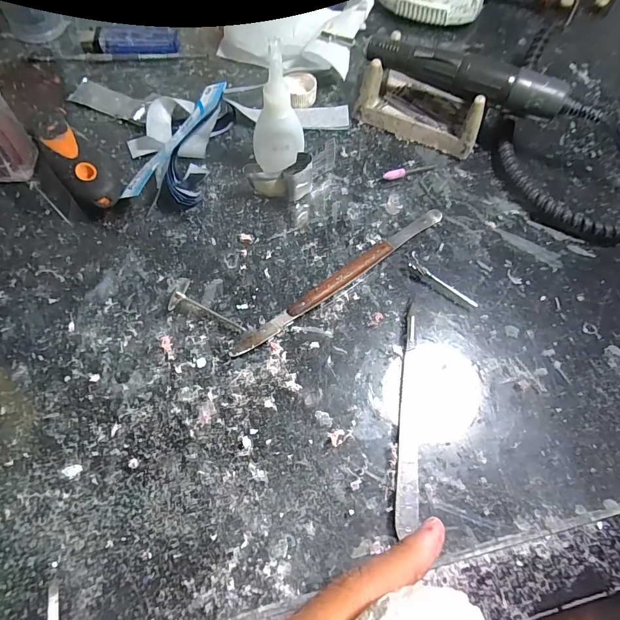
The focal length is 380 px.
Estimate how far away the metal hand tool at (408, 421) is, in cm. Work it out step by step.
Edge pixels: (407, 307), (407, 535)
Actual size across the view: about 12.9 cm
Apparent size = 535 - 307 = 228 px
Depth = focal length * actual size / apparent size = 380 * 12.9 / 228 = 21.5 cm
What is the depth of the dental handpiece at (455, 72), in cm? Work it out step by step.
Edge pixels: (367, 46), (565, 105)
Actual size across the view: about 14.7 cm
Apparent size = sqrt((565 - 367)^2 + (105 - 46)^2) = 207 px
Depth = focal length * actual size / apparent size = 380 * 14.7 / 207 = 27.0 cm
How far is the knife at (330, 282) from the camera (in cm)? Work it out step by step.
Edge pixels: (230, 356), (439, 212)
Actual size across the view: about 16.5 cm
Apparent size = sqrt((439 - 230)^2 + (356 - 212)^2) = 254 px
Depth = focal length * actual size / apparent size = 380 * 16.5 / 254 = 24.7 cm
